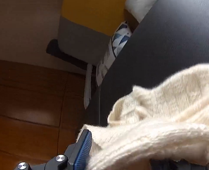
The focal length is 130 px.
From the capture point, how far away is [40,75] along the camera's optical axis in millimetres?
1589

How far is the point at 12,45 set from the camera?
127.7 cm

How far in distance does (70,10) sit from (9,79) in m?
1.154

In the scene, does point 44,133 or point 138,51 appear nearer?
point 138,51

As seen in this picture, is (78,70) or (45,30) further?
(78,70)

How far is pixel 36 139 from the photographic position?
1.175 meters

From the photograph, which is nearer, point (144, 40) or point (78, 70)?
point (144, 40)

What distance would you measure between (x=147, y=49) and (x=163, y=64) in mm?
75

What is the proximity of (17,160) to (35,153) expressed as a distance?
22.3 centimetres

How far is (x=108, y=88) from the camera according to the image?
18.44 inches

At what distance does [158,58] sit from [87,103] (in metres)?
0.887

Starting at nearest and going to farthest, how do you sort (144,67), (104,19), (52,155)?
(144,67) < (104,19) < (52,155)

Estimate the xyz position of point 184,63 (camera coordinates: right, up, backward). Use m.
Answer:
(0.108, 0.031, -0.158)

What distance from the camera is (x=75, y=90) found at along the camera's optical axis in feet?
5.519

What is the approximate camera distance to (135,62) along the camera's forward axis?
0.307 metres

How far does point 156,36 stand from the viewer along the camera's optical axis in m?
0.234

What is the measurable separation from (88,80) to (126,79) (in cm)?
86.1

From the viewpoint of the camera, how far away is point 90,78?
118.5 centimetres

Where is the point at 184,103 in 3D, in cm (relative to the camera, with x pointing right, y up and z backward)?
(8.8, -1.9, -12.7)

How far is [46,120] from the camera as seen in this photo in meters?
1.333

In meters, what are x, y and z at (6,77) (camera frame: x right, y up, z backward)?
(-1.253, 0.122, -1.355)

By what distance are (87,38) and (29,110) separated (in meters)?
0.989

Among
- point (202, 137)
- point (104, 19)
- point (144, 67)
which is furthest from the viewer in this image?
point (104, 19)
